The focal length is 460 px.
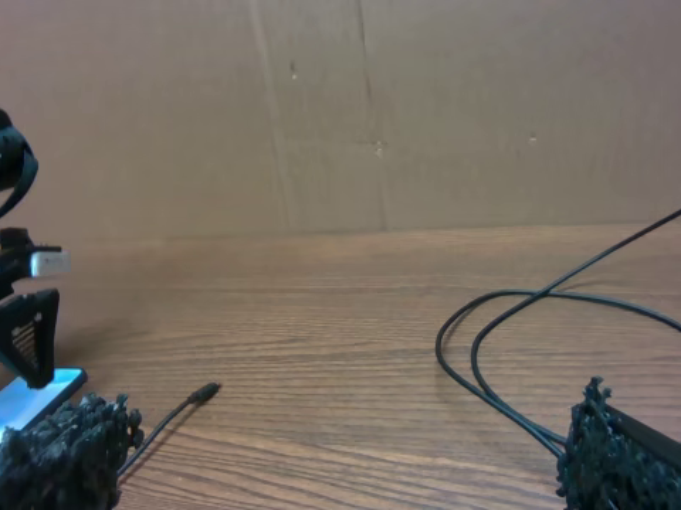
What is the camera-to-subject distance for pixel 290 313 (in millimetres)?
497

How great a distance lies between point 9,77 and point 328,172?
546mm

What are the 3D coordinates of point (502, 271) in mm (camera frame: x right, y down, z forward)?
(179, 18, 503)

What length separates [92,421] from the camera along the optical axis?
0.273ft

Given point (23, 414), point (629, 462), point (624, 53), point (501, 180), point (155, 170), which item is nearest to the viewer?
point (629, 462)

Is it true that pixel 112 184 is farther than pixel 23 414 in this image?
Yes

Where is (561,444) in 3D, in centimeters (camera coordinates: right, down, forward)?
(14.3, 12.3, 29.3)

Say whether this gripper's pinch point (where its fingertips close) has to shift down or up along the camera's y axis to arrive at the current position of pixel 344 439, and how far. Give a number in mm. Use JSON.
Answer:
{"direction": "down", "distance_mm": 98}

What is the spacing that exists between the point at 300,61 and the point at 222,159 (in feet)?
0.623

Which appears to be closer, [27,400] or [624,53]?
[27,400]

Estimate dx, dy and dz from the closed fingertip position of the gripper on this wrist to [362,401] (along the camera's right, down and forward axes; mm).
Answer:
(16, 80, 264)

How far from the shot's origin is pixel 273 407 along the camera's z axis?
372 millimetres

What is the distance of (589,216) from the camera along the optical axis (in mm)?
568

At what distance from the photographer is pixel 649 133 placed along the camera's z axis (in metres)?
0.510

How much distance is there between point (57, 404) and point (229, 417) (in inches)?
6.74

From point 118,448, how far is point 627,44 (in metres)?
0.586

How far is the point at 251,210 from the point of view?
71.0 cm

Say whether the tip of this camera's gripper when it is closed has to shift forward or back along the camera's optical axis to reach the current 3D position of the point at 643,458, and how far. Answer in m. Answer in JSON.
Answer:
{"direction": "back", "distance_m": 0.024}

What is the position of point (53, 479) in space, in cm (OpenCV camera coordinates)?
(-4.5, 3.5, 7.3)

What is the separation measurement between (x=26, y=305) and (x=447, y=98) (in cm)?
48.3

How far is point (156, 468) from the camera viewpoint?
1.097 feet

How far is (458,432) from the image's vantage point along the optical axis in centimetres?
31.7

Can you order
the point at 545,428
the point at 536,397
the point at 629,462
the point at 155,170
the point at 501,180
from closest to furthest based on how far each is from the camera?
the point at 629,462, the point at 545,428, the point at 536,397, the point at 501,180, the point at 155,170

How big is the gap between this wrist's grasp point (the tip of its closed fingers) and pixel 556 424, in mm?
271

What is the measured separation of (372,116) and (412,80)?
0.068m

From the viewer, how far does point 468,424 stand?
0.322 metres

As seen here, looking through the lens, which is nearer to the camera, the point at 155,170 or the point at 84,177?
the point at 155,170
